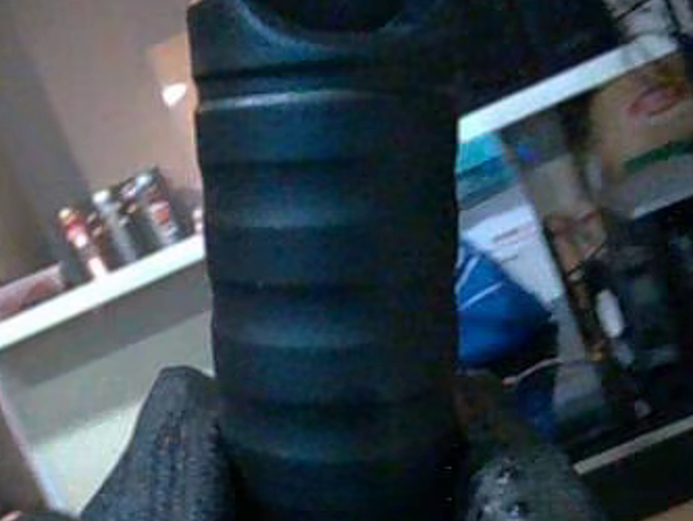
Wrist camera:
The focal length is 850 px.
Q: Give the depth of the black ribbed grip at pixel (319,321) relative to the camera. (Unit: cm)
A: Approximately 6.9 cm.
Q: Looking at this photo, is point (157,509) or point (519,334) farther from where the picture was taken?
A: Point (519,334).
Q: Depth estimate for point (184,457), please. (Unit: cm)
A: Approximately 7.5 cm.
